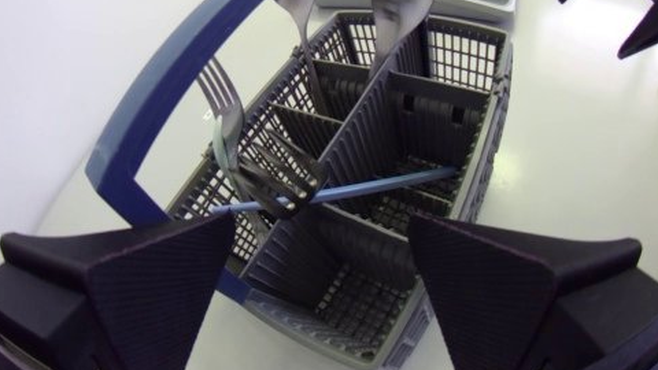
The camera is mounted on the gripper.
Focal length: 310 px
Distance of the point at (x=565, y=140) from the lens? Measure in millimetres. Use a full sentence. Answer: The camera sees the point at (x=565, y=140) at a depth of 239 mm.
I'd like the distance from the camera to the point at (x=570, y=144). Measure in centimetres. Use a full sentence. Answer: The z-distance from the camera to the point at (x=570, y=144) is 23 cm.
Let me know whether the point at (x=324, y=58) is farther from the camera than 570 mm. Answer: no
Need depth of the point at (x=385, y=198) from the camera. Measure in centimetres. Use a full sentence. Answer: Relative to the camera, the point at (x=385, y=198) sits at a depth of 25 cm.
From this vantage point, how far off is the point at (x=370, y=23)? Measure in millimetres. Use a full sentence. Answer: In this image, the depth of the point at (x=370, y=23) is roughly 226 mm.
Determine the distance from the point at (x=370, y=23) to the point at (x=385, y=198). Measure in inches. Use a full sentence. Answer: The vector from the point at (x=370, y=23) to the point at (x=385, y=198) has a length of 6 in.
